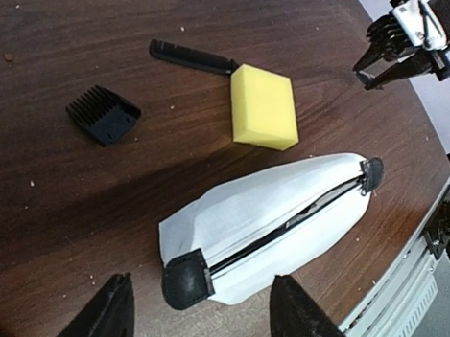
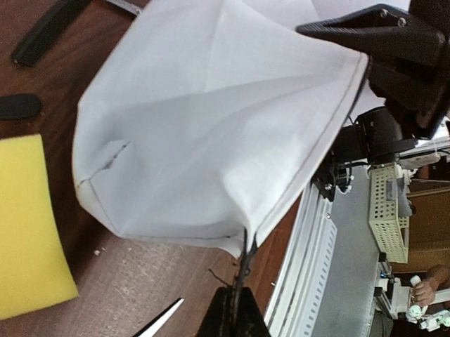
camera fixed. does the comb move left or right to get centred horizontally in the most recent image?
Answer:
right
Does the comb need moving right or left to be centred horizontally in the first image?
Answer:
right
